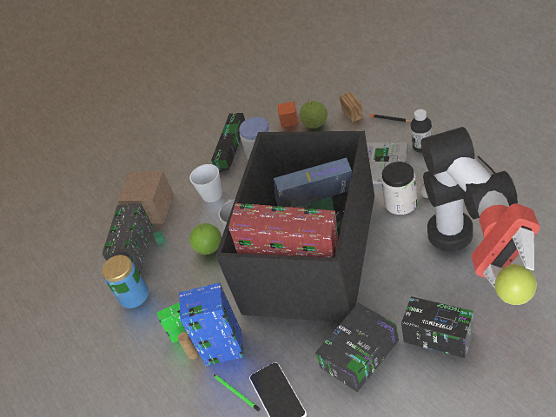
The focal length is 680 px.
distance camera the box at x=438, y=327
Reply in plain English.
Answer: Close to 1.36 m.
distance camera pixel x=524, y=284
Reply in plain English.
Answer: Close to 1.15 m.
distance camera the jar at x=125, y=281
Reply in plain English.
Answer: Close to 1.58 m.
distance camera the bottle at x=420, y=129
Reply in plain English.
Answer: Close to 1.75 m.
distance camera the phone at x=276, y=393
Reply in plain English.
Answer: Close to 1.41 m.
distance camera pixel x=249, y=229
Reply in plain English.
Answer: Close to 1.35 m.
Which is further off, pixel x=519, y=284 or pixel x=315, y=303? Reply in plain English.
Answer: Pixel x=315, y=303, it's more distant.
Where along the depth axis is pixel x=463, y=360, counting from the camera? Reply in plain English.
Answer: 1.38 m from the camera.
